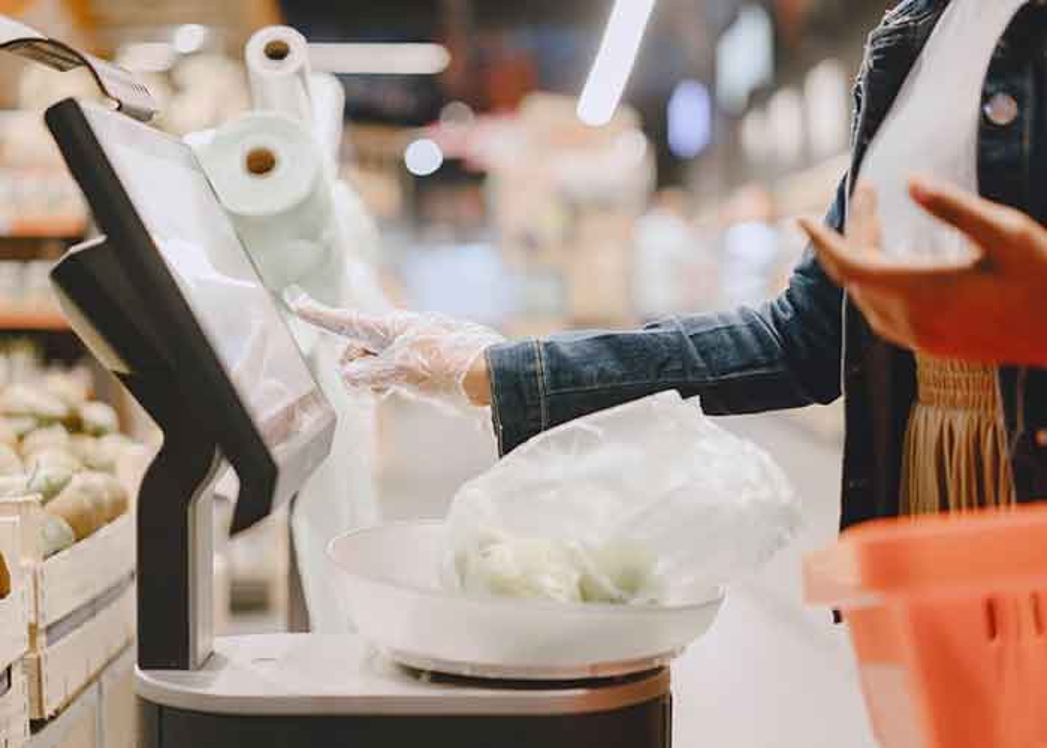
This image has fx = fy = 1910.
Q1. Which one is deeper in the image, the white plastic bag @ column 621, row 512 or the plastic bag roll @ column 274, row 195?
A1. The plastic bag roll is further.

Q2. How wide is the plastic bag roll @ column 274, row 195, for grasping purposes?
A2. I'd estimate 0.12 meters.

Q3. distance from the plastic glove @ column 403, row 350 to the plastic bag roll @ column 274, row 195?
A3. About 0.35 meters, straight-line.

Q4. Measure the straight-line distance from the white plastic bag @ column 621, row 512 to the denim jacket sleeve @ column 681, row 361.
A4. Roughly 0.35 meters in a straight line.

